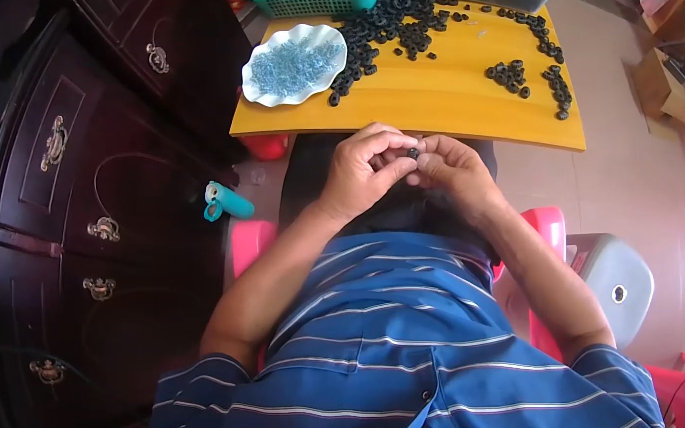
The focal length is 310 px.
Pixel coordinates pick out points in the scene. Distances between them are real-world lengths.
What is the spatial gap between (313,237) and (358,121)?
0.189 meters

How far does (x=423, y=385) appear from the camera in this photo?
19.8cm

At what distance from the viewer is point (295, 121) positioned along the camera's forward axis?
18.33 inches

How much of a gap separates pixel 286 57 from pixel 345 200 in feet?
1.017

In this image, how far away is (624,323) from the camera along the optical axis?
45.0 cm

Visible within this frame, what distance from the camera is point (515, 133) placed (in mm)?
391

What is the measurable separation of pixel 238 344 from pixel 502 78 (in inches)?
21.76

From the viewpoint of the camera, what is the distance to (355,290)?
31.6 cm

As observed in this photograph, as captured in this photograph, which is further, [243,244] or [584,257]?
[584,257]

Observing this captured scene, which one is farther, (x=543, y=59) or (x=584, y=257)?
(x=584, y=257)

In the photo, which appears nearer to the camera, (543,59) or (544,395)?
(544,395)

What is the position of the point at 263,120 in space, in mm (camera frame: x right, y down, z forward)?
(-134, -152, 477)

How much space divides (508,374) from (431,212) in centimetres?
26.9

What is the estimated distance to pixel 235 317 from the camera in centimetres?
34.2

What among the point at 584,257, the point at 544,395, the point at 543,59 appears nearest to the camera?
the point at 544,395

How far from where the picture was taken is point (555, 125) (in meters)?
0.385

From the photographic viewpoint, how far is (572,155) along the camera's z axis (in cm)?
85.2

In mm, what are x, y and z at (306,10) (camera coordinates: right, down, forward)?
(-93, -396, 506)

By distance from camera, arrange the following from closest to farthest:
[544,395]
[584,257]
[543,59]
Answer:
[544,395] < [543,59] < [584,257]

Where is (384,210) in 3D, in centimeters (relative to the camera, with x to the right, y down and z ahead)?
(6.0, -0.4, 43.4)

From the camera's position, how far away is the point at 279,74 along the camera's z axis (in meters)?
0.476

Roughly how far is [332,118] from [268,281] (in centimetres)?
25.5

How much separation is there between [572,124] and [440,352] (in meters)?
0.423
